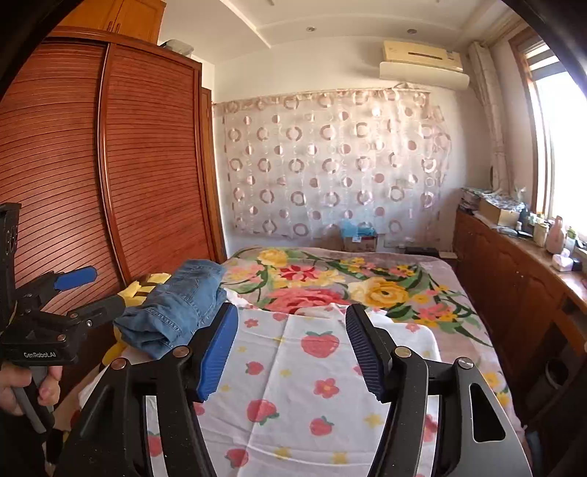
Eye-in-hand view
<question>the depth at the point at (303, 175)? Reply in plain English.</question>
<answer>The depth is 2.11 m.</answer>
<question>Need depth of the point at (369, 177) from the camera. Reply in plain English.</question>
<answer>Around 1.95 m.</answer>
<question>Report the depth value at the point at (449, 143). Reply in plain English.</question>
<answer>Its depth is about 1.55 m.</answer>
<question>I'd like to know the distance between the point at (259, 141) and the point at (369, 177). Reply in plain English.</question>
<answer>Roughly 1.15 m in a straight line.</answer>
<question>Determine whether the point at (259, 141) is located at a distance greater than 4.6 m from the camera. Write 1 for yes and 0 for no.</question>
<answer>0</answer>
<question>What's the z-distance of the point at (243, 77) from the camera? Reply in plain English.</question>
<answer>I'd estimate 1.83 m.</answer>
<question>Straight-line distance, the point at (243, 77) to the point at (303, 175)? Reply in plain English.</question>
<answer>Roughly 1.32 m.</answer>
